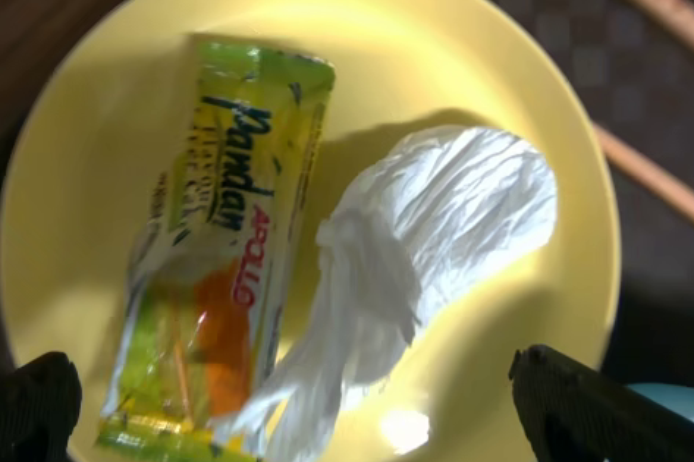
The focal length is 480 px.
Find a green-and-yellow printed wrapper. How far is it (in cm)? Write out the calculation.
Position in the image: (217, 244)
Edges: (140, 241), (291, 271)
Size in the image = √((291 − 140)² + (271 − 241)²) = 154 px
Actual size ≈ 4.8 cm
Depth = focal length × actual size ÷ size in the image = 480 × 4.8 ÷ 154 = 15.0 cm
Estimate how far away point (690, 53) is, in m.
0.16
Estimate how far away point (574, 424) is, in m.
0.07
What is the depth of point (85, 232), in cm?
15.3
